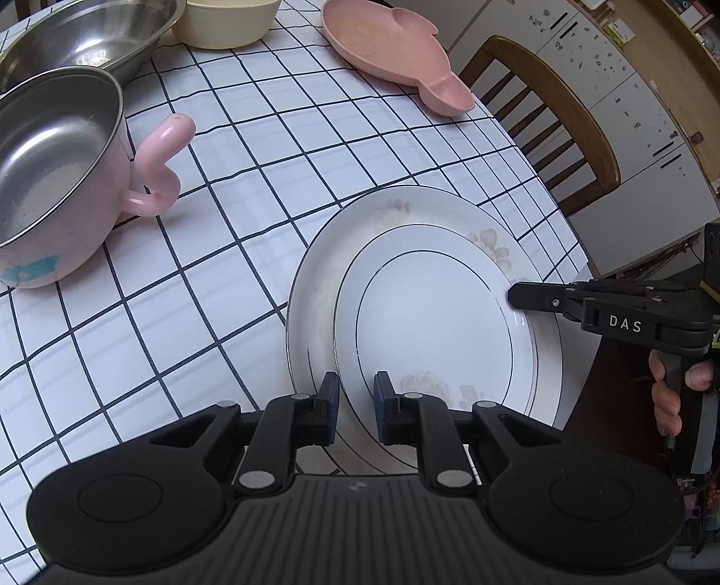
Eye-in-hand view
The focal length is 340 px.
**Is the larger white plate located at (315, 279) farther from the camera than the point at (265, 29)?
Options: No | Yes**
No

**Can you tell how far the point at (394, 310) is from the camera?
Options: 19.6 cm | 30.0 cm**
19.6 cm

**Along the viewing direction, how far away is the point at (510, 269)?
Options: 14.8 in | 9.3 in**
9.3 in

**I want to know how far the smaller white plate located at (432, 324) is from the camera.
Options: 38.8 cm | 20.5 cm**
20.5 cm

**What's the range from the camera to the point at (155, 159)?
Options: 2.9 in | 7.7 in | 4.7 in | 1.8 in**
4.7 in

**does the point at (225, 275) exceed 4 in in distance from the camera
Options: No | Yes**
Yes

